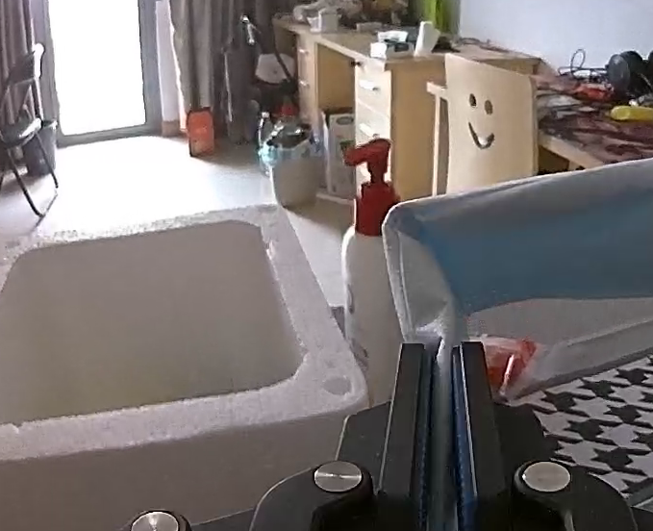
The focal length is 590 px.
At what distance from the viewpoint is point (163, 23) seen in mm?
3362

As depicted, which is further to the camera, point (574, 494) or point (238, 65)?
point (238, 65)

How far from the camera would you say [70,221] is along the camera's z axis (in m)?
2.52

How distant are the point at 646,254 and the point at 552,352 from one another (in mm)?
343

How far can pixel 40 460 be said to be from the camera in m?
0.17

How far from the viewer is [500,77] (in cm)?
105.6

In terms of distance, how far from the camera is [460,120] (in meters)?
1.27

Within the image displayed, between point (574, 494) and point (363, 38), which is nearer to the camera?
point (574, 494)

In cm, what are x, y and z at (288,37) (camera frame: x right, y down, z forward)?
(-23.7, -124.7, 310.5)

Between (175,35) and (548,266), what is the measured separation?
3.57 metres

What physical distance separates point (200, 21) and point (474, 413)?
3590 mm

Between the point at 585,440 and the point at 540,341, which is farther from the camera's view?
the point at 540,341

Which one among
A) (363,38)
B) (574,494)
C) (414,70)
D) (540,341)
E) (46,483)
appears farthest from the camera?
(363,38)

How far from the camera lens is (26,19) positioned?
9.775ft

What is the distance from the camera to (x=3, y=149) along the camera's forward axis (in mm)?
2611

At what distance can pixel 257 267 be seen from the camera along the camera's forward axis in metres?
0.33

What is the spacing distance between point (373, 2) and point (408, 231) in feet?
9.46

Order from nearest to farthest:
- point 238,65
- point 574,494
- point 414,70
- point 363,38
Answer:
point 574,494 < point 414,70 < point 363,38 < point 238,65

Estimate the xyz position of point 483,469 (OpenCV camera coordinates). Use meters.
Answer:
(0.022, 0.030, 0.081)

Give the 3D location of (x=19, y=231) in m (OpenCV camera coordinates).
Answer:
(-1.407, -0.120, 2.436)

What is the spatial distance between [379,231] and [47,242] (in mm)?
185

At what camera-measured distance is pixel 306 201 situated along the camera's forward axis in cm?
264.7
